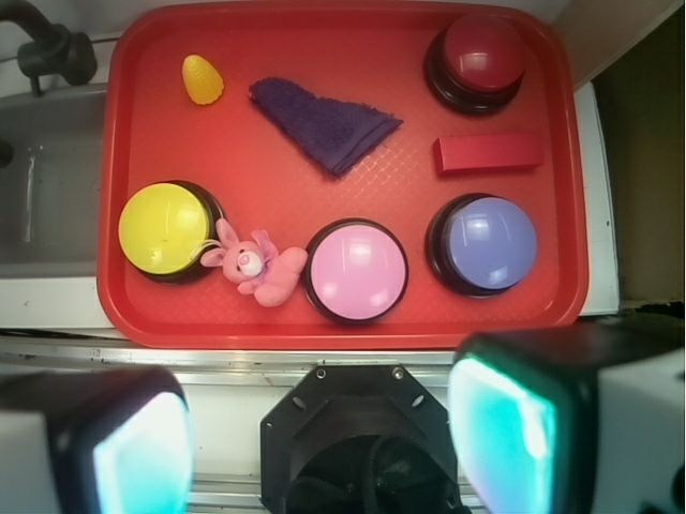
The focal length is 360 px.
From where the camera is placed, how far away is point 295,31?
0.31 metres

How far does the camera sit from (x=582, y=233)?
0.963ft

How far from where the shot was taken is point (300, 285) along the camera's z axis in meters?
0.30

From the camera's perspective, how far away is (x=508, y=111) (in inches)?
12.21

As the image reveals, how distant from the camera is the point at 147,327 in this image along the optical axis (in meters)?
0.29

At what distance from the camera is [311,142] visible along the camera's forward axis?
0.29m

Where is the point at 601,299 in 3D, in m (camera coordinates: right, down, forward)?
(0.249, 0.033, 0.303)

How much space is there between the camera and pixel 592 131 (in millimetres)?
310

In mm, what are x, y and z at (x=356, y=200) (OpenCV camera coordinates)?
(26, -53, 304)

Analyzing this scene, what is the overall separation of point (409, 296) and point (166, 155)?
0.24 metres

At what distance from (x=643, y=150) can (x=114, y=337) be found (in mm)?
489

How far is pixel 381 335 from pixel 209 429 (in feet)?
0.54

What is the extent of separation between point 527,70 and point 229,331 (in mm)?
358

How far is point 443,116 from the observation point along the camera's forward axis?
12.17 inches

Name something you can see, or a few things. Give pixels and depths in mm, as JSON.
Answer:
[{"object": "purple button", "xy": [491, 243], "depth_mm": 272}, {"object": "folded dark purple-blue fuzzy cloth", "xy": [323, 124], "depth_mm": 294}, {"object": "red tray", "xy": [139, 139], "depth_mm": 306}]
